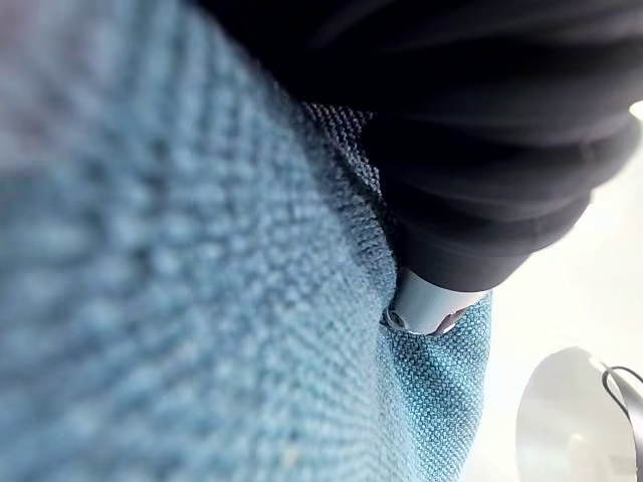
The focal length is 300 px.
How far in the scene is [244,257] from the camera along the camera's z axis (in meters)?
0.060

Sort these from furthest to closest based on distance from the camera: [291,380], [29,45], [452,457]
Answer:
[452,457]
[291,380]
[29,45]

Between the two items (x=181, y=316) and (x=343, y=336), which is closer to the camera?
(x=181, y=316)

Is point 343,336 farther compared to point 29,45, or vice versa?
point 343,336

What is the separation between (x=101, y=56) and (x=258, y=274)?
0.042 m

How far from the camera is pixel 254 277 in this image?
0.205 ft

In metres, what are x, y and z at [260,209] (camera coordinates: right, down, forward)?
(-0.014, -0.008, 0.063)

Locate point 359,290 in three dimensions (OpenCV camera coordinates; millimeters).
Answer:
(9, 12, 89)

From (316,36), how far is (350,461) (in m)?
0.100

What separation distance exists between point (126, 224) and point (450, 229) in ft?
0.209

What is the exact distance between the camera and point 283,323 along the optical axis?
0.066 metres

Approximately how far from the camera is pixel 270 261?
65 mm

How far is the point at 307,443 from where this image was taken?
68 mm

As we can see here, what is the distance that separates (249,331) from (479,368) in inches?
3.77

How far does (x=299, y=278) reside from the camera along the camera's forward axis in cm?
7.1

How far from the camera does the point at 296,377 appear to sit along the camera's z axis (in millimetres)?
68

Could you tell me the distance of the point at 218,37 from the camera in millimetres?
54

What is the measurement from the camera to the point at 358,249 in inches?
3.52

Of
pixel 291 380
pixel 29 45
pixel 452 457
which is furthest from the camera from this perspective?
pixel 452 457

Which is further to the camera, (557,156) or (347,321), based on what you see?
(347,321)

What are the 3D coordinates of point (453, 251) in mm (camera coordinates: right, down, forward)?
(36, 0, 88)

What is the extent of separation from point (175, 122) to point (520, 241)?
8.7 centimetres
